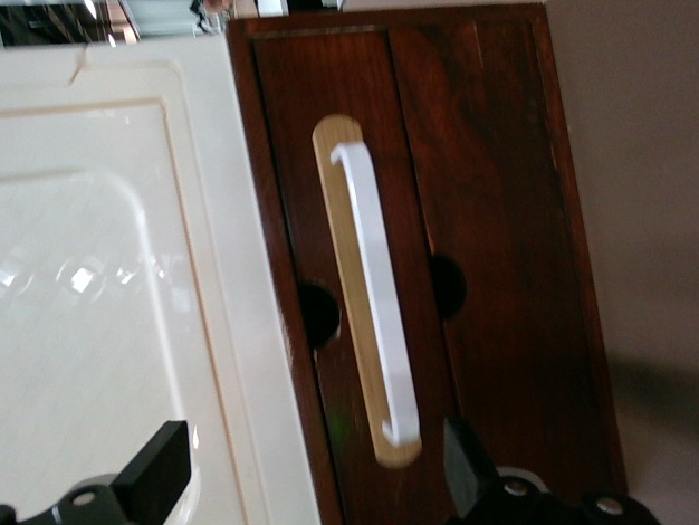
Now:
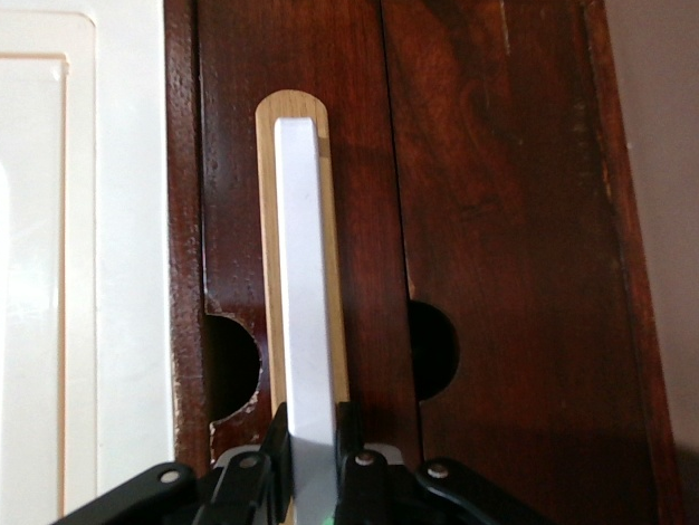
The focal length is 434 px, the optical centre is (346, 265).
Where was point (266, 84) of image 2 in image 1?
[315, 112]
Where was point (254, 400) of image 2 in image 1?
[338, 331]
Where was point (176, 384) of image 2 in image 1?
[287, 331]
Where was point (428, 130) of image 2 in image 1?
[432, 132]
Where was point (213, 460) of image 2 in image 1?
[320, 374]
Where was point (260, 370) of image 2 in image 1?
[340, 312]
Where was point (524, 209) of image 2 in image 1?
[501, 182]
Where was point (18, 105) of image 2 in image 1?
[134, 146]
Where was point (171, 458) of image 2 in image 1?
[289, 379]
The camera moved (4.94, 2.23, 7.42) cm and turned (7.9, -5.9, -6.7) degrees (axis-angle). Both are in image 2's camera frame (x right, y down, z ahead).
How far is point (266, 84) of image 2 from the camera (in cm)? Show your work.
Match in image 1: (315, 112)
Lens distortion: small
Corrected for the turn = (315, 112) rotated by (-7.9, 5.9, 6.7) degrees = (374, 177)
Disparity in x = 374 - 266 = 108 px
Pixels from centre = 374 - 346 = 28 px
Depth = (focal length * move right - pixels from centre * move ahead) / disparity = (434 * 4.94 - 28 * 7.42) / 108 = (2143.96 - 207.76) / 108 = 1936.2 / 108 = 17.9 cm
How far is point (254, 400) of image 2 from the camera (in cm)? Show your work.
Match in image 1: (338, 331)
Lens distortion: small
Corrected for the turn = (338, 331) rotated by (-7.9, 5.9, 6.7) degrees = (372, 395)
Disparity in x = 372 - 254 = 118 px
Pixels from centre = 372 - 346 = 26 px
Depth = (focal length * move right - pixels from centre * move ahead) / disparity = (434 * 4.94 - 26 * 7.42) / 118 = (2143.96 - 192.92) / 118 = 1951.04 / 118 = 16.5 cm
